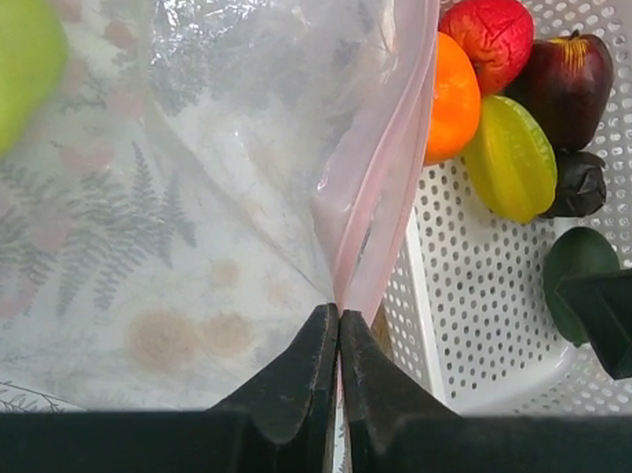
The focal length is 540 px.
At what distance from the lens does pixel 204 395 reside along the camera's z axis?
343 millimetres

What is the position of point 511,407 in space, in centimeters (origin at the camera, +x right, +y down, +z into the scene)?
(16.2, 14.2, 43.5)

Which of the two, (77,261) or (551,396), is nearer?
(77,261)

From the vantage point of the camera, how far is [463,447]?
3.2cm

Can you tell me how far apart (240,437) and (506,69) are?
14.58 inches

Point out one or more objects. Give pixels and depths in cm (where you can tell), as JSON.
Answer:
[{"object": "dark plum", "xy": [563, 85], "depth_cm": 37.4}, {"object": "red apple", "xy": [490, 37], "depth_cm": 34.8}, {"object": "clear bag", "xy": [245, 87]}, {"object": "yellow-green fruit", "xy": [508, 156], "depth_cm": 37.5}]

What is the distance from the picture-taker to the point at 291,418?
7.5 centimetres

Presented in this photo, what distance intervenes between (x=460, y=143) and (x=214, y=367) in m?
0.214

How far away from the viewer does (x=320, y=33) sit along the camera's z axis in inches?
14.33

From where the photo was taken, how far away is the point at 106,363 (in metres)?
0.320

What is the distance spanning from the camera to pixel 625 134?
40.9 cm

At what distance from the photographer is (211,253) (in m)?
0.343

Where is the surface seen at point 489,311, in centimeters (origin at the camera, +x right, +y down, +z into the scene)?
(14.1, 6.1, 43.0)

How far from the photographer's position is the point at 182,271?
0.336 m

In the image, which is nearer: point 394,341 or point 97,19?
point 97,19

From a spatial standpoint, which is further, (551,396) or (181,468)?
(551,396)

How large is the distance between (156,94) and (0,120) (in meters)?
0.085

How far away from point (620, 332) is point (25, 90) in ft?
1.133
